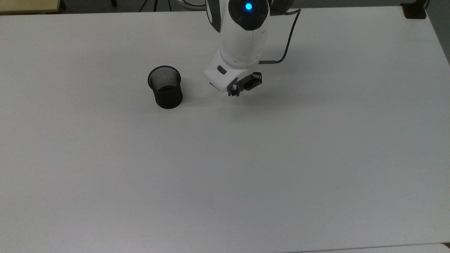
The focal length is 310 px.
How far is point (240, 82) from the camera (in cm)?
71.6
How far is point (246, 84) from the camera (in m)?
0.814
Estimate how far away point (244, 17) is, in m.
0.517
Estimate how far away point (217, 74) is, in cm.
64.5
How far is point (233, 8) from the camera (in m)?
0.518
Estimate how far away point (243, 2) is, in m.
0.520
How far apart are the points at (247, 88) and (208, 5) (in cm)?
27.7
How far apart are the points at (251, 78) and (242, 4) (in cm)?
25.8
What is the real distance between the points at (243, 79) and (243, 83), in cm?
1.7
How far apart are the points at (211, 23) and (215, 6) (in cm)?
3.8
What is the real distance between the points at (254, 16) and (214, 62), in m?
0.155
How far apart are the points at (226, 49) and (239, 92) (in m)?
0.254
